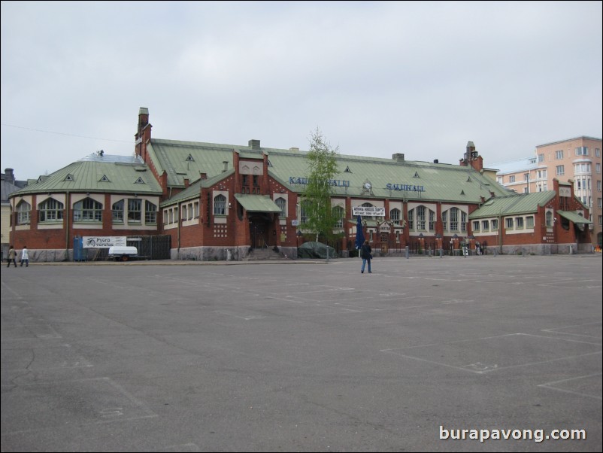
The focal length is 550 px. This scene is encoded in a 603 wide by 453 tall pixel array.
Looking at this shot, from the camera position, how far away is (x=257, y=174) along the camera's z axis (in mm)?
65438

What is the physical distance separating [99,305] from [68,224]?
5428 centimetres

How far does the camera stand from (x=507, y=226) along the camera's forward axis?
7925cm

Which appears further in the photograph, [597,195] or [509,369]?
[509,369]

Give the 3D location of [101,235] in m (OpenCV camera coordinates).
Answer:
(-25.33, 1.09, 69.38)

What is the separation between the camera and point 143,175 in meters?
76.4

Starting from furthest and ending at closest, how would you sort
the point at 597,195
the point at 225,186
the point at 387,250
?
the point at 387,250 > the point at 225,186 > the point at 597,195

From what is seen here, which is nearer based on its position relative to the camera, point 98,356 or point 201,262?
point 98,356

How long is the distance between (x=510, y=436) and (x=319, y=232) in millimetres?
64974

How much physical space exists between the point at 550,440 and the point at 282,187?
208ft

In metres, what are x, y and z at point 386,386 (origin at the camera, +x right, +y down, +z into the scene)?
(1.33, 2.49, 8.56)

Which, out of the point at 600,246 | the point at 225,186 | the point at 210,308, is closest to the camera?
the point at 600,246

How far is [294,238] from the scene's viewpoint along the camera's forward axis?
213ft

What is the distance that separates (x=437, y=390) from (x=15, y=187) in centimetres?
795

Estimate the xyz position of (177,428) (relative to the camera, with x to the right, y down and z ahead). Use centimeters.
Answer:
(-151, 245, 667)

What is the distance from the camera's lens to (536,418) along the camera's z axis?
6.39m

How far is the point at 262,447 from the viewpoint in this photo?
20.1 feet

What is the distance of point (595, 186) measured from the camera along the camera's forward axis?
16.6 ft

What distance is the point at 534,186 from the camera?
22.4 feet

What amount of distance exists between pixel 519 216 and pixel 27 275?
65.4 m

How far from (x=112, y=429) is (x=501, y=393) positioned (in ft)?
17.3

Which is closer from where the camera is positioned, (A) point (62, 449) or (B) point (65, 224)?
(A) point (62, 449)

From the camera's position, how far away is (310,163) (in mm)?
75000
